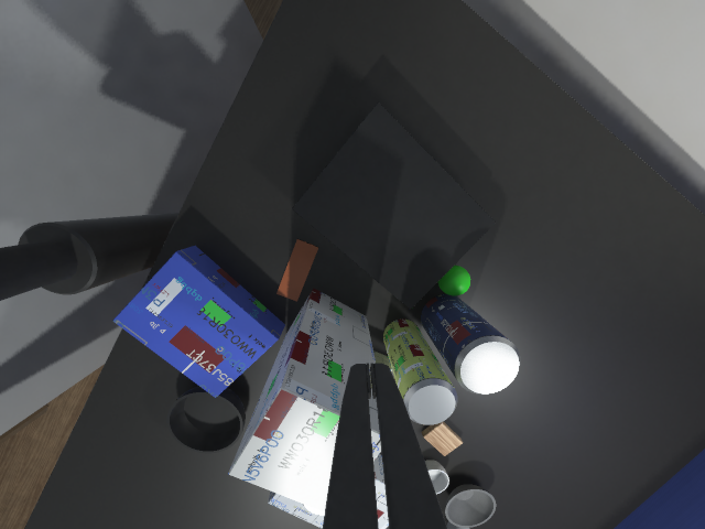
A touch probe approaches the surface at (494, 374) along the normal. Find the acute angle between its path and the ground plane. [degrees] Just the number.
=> 90
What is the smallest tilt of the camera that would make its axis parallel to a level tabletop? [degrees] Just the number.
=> 76
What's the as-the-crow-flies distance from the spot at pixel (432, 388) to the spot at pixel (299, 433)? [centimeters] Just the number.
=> 12.9
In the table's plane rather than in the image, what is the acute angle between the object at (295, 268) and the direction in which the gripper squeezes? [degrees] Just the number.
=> 67
